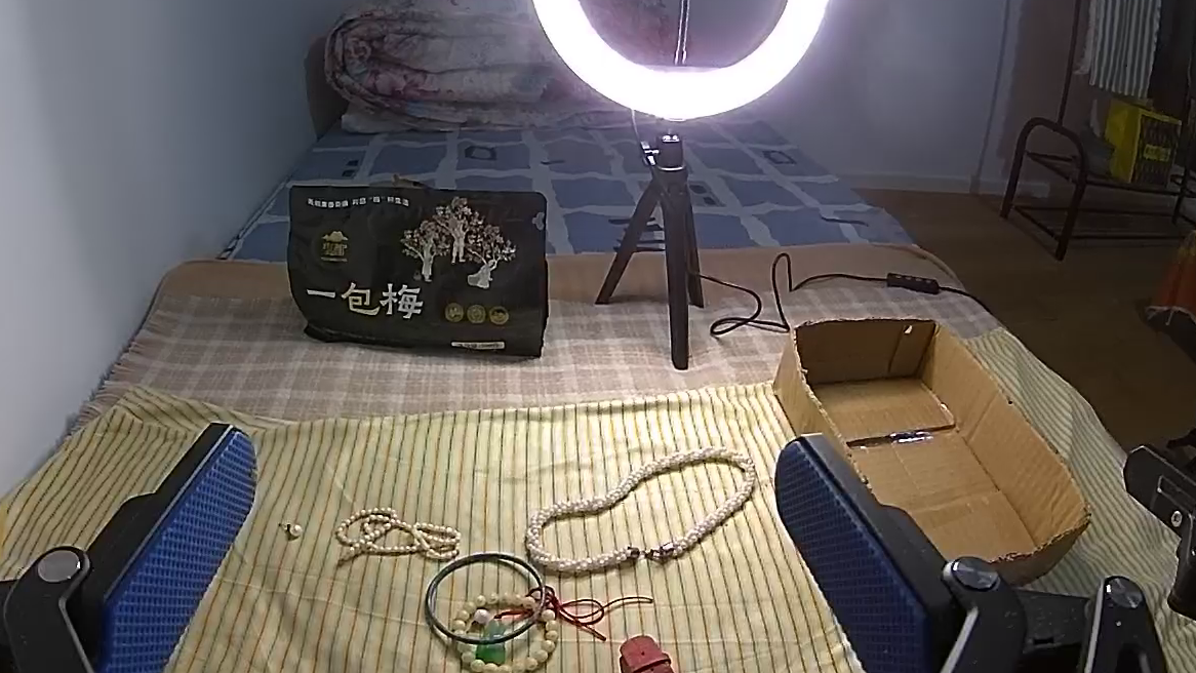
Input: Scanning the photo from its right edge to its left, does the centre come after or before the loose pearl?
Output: before
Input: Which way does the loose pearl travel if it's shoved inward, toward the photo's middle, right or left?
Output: right
